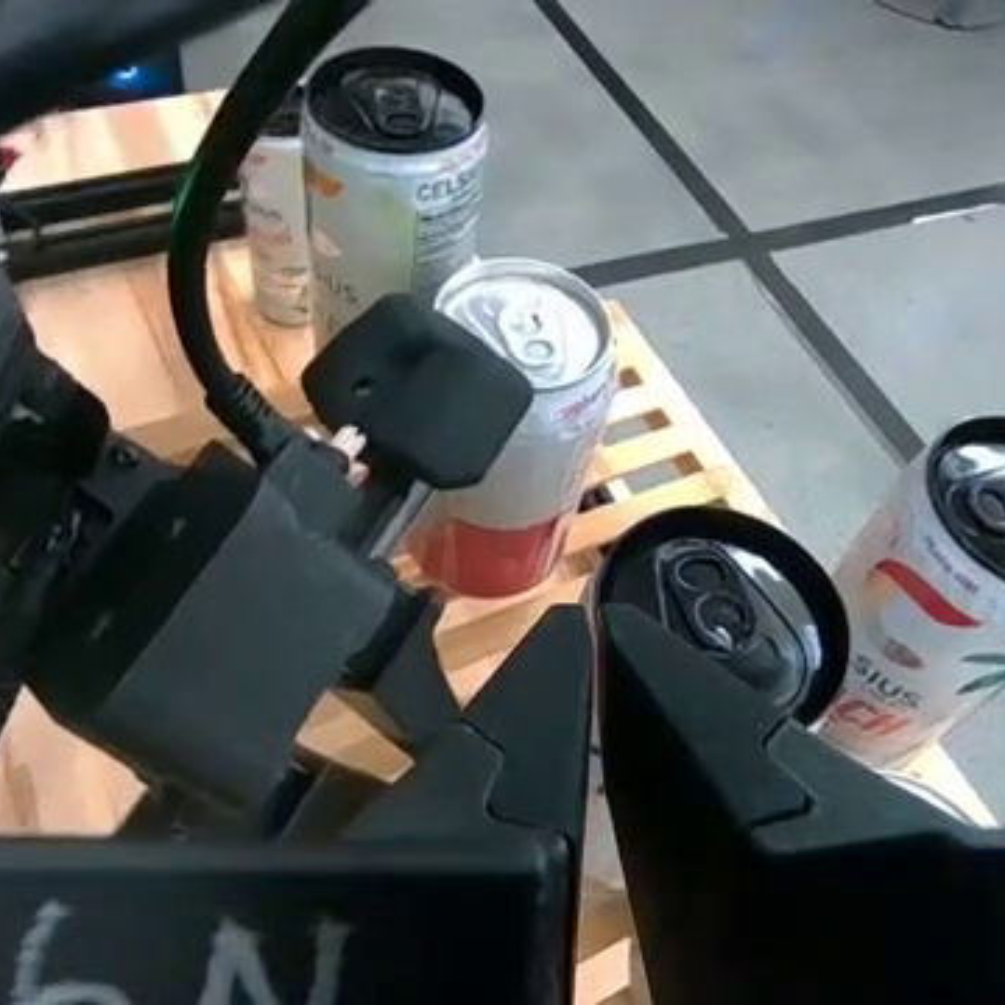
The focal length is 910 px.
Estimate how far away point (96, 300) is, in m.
0.632
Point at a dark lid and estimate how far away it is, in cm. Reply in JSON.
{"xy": [395, 99], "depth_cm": 27.2}
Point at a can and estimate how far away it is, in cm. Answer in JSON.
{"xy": [995, 556], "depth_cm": 21.0}
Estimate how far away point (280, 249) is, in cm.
58.6
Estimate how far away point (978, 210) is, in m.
2.300
